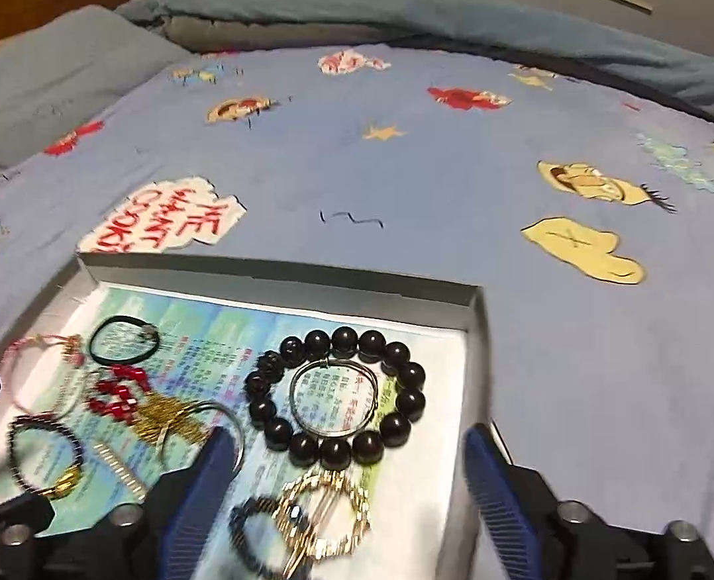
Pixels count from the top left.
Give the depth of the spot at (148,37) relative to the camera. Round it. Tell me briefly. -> Estimated at 87 centimeters.
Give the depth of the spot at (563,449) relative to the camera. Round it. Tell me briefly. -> Estimated at 17 centimeters.
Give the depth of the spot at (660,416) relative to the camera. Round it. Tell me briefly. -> Estimated at 17 centimeters.
